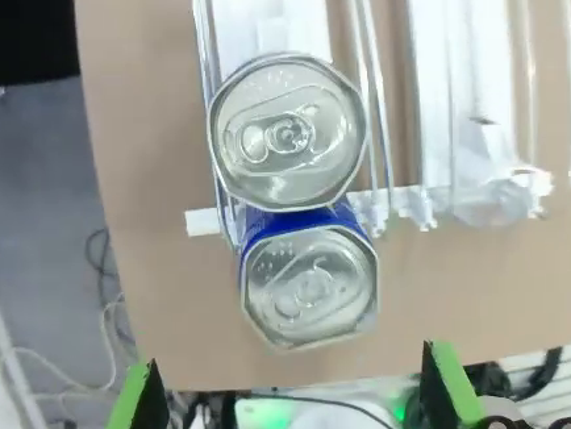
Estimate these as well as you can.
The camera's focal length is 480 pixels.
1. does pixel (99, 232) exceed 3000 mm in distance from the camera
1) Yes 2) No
2
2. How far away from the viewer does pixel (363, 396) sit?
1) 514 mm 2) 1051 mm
1
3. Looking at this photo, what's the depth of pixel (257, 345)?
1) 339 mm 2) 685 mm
1
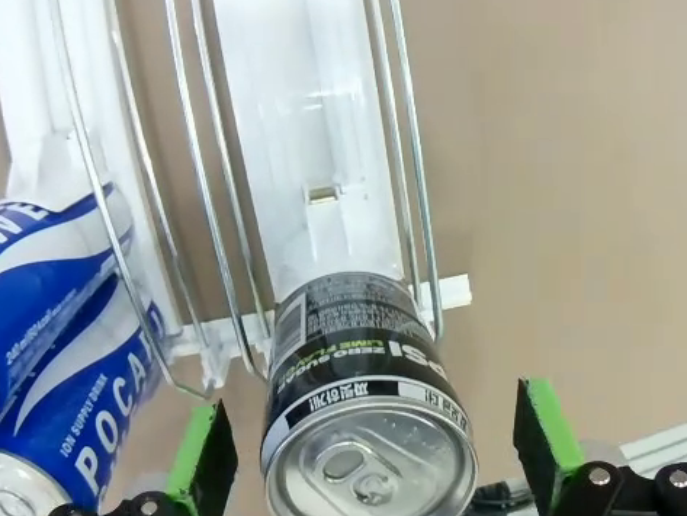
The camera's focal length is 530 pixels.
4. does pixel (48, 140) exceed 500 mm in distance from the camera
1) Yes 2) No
2
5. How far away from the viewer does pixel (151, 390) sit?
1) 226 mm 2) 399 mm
1
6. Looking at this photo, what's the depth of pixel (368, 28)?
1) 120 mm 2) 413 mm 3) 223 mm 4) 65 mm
3
